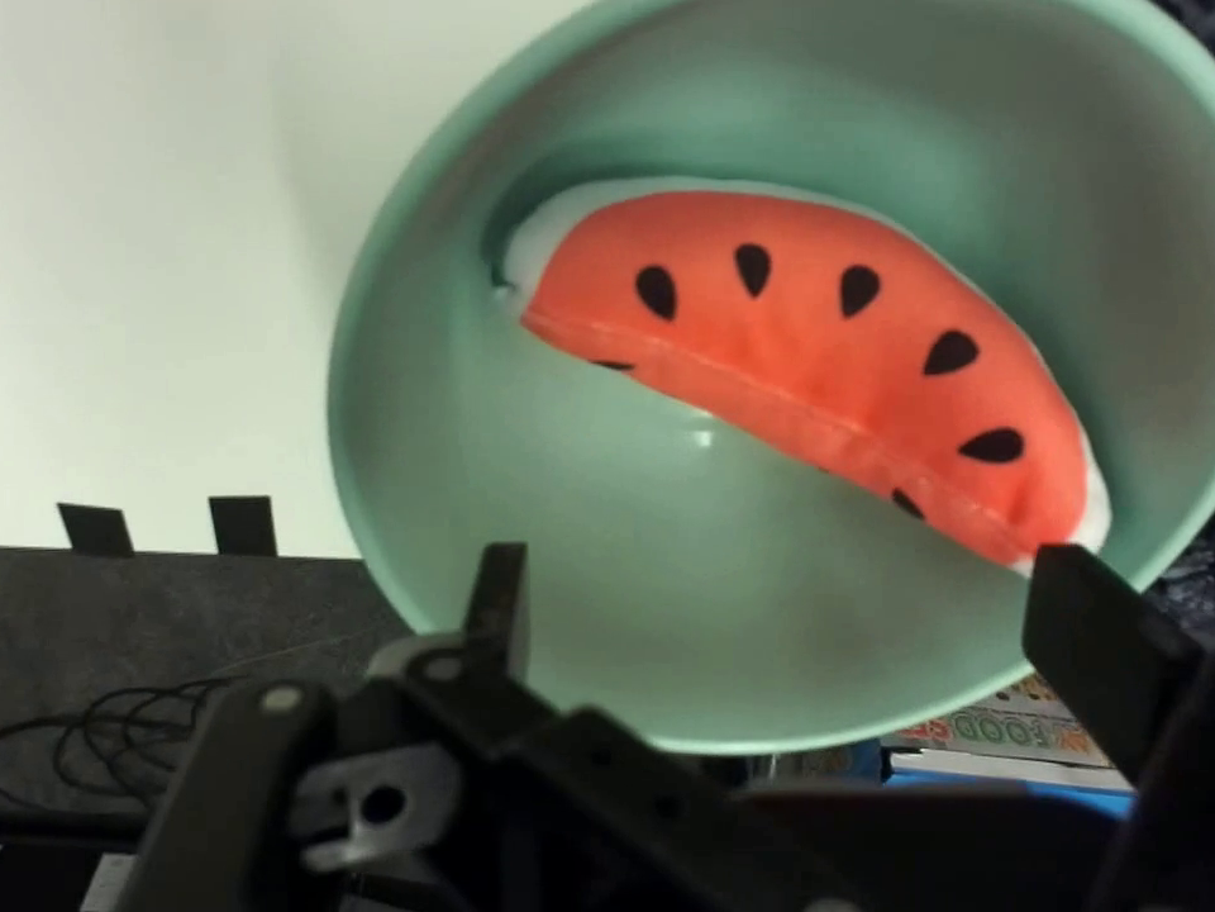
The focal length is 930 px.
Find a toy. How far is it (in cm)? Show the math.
Location: (819, 369)
Opposite edges: (547, 200), (1098, 469)
Size in pixels = sqrt((1098 - 547)**2 + (469 - 200)**2) = 613 px
Actual size ~ 12.3 cm
Depth = focal length * actual size / size in pixels = 930 * 12.3 / 613 = 18.7 cm
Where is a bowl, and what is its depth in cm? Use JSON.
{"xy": [605, 546], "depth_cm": 22.6}
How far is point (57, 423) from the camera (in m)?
0.252
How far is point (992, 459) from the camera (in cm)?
18.3
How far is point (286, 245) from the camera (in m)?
0.227
